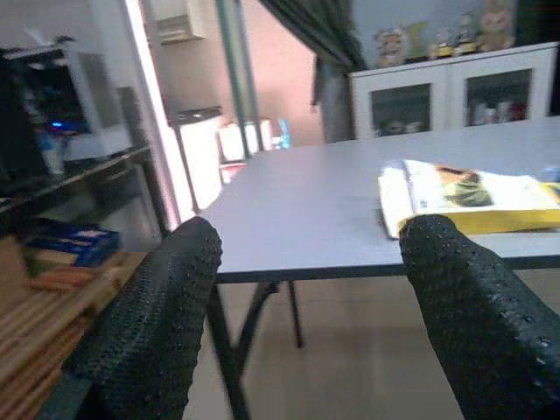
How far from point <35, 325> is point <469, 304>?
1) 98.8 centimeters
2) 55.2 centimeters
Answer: 1) 98.8 centimeters
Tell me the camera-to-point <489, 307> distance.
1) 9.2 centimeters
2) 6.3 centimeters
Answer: 2) 6.3 centimeters
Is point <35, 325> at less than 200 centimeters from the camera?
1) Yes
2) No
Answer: 1) Yes
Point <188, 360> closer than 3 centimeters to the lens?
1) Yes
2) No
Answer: 2) No
